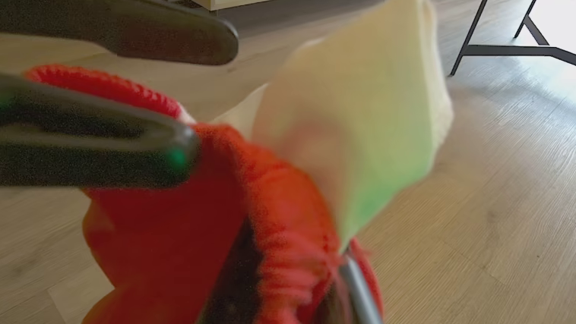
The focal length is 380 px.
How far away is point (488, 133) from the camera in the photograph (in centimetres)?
108.5

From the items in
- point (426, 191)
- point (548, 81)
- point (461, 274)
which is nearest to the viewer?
point (461, 274)

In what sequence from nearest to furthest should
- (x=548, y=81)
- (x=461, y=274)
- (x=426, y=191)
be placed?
1. (x=461, y=274)
2. (x=426, y=191)
3. (x=548, y=81)

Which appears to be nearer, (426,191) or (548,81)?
(426,191)

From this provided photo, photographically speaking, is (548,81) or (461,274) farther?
(548,81)

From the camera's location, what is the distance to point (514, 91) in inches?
51.42

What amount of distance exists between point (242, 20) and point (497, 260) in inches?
49.17

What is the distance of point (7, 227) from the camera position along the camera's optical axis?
690 millimetres

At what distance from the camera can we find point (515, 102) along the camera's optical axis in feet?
4.09

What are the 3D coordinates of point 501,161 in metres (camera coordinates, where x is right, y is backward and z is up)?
(0.563, -0.995, 0.003)

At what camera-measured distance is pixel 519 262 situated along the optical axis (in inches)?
29.63

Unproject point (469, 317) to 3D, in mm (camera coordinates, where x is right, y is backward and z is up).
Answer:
(306, -653, -261)

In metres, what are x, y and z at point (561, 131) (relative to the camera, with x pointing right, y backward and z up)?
(0.841, -1.142, 0.093)

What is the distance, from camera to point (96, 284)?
0.62m

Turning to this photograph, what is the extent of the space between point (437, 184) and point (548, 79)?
0.91 metres

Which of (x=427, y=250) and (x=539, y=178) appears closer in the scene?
(x=427, y=250)

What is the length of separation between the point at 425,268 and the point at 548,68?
125.1 centimetres

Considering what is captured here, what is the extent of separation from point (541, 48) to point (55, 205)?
1.59 m

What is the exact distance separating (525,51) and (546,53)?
0.09m

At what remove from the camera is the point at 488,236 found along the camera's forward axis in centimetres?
79.6

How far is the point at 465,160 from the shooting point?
3.227ft

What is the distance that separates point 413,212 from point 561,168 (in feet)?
1.66

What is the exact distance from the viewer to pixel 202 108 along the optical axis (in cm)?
103.7
